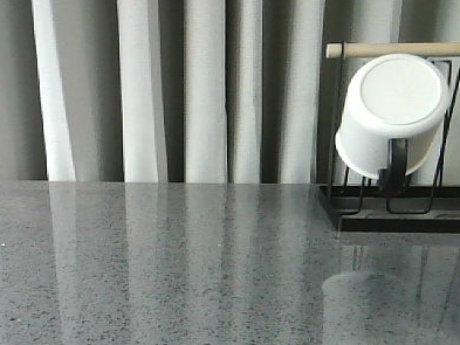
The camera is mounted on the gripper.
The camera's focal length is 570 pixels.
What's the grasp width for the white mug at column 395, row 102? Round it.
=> Probably around 9 cm.
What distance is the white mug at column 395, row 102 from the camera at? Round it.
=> About 52 cm.
